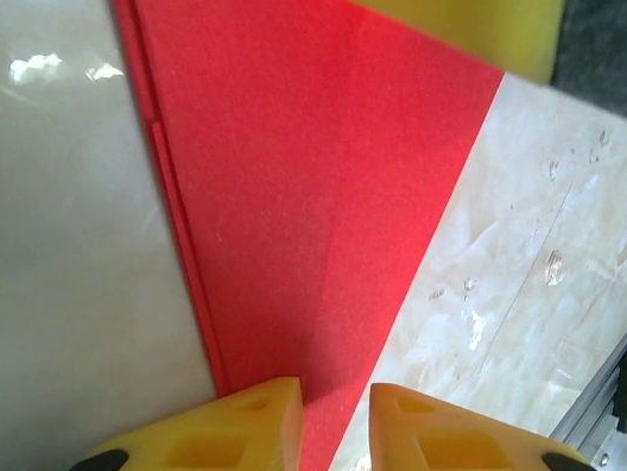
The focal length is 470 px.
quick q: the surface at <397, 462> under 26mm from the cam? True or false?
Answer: False
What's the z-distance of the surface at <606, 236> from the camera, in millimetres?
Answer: Around 214mm
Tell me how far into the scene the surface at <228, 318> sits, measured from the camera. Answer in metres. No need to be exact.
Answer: Around 0.08m
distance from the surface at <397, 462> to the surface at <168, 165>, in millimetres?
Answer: Around 52mm
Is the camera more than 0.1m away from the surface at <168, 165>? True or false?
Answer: False
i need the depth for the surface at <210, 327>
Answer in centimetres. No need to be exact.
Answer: Around 8cm
